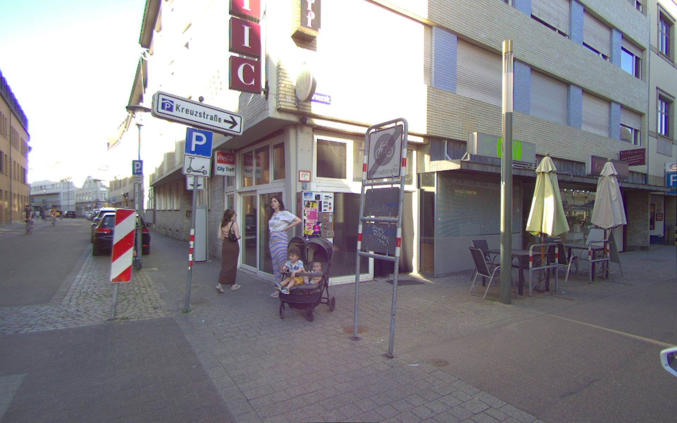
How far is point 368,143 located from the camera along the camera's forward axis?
434cm

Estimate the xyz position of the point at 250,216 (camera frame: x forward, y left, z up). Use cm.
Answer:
(875, 228, -7)

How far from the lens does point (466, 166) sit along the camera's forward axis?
7.77 metres

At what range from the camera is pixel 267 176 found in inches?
306

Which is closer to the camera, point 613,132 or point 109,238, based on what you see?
point 109,238

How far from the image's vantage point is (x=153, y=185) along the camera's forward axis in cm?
2344

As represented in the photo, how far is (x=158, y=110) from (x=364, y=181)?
3320 mm

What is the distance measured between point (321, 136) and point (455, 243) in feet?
14.2

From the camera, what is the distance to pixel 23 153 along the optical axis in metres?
48.9

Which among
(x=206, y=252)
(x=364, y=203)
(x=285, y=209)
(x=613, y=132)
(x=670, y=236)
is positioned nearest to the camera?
(x=364, y=203)

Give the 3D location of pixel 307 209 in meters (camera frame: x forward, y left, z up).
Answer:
(6.43, 0.62, 0.09)

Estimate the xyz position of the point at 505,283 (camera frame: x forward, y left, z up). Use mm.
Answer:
(7326, -3469, -1401)

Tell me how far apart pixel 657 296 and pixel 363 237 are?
622cm

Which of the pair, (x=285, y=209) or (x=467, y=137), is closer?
(x=285, y=209)

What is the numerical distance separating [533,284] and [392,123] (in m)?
5.44

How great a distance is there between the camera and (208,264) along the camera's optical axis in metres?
10.1

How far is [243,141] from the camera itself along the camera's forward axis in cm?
855

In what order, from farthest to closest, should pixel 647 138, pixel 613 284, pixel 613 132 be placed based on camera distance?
1. pixel 647 138
2. pixel 613 132
3. pixel 613 284

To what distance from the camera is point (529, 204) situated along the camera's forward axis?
6.95m

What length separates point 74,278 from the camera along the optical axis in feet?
25.3

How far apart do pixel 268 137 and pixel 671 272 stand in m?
10.9

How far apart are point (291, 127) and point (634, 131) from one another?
17.0m

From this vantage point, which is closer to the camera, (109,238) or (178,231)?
(109,238)
